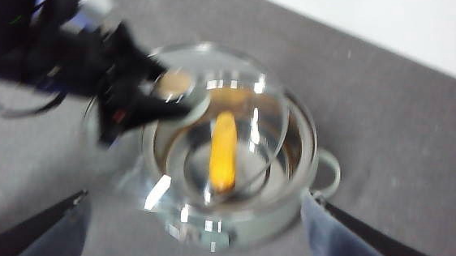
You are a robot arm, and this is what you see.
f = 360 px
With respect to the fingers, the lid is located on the right.
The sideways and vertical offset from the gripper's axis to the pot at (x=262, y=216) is 3 in to the right and 7 in down.
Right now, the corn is 16 in from the gripper tips.
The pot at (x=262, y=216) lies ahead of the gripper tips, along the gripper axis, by 10 in.
